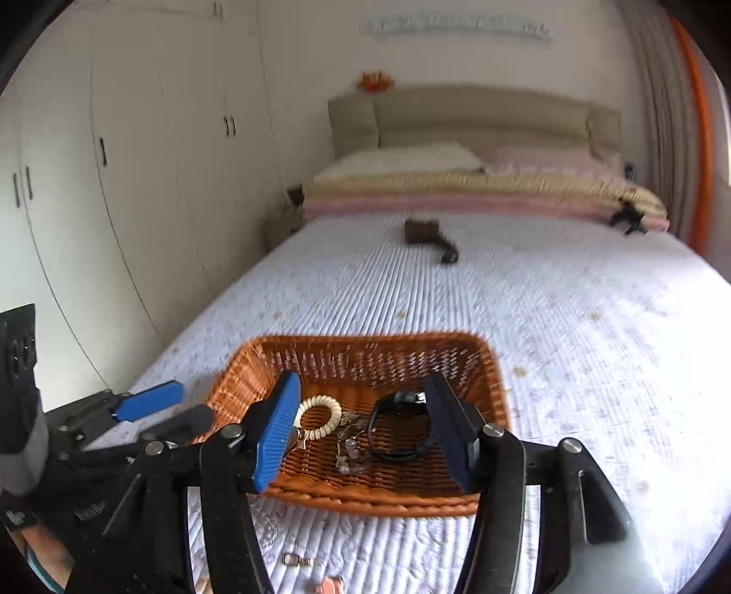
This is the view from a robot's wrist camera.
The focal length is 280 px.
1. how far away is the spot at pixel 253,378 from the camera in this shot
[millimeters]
316
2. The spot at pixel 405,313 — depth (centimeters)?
45.4
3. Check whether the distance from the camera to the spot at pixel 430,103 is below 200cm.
Yes.
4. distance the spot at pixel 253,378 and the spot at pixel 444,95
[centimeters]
165.3
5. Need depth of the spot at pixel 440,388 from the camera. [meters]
0.103
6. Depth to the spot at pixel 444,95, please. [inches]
47.6
